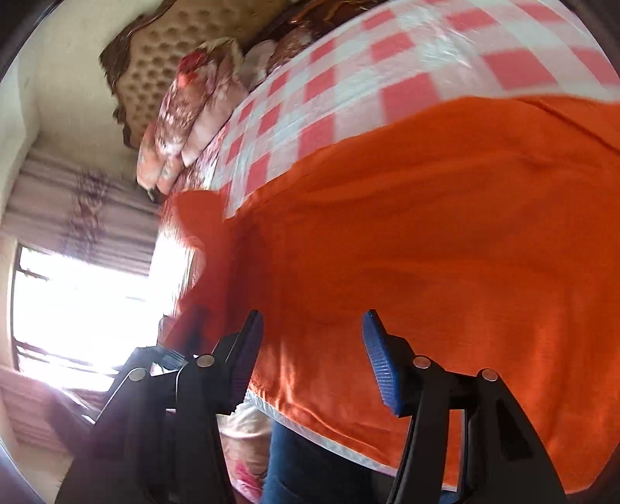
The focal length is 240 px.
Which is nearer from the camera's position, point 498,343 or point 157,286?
point 498,343

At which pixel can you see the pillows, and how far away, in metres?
(186, 116), 0.856 metres

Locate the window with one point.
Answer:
[73, 306]

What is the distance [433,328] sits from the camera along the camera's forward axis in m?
0.12

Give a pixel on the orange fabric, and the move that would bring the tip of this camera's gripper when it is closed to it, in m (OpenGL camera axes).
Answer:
(426,232), offset (0.068, 0.052, -0.003)

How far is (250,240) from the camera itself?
271mm

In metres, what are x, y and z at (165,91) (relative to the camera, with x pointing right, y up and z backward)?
(-1.071, 1.219, -1.182)

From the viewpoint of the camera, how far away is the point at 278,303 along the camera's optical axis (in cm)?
22.1

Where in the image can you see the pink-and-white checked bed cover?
(391, 50)

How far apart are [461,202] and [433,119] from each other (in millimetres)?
59

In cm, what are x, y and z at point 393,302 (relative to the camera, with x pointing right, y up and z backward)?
(5.1, -2.8, -14.2)

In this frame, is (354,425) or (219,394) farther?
(354,425)

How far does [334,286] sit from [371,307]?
0.04 meters

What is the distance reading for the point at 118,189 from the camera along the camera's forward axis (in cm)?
184.5

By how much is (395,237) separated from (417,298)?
4.2 centimetres

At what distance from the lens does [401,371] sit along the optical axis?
7.3 cm

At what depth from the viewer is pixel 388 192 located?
151 mm

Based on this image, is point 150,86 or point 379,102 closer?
point 379,102

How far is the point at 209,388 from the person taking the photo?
64mm

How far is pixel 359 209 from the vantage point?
16.9 centimetres

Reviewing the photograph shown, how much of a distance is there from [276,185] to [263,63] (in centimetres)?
107.8
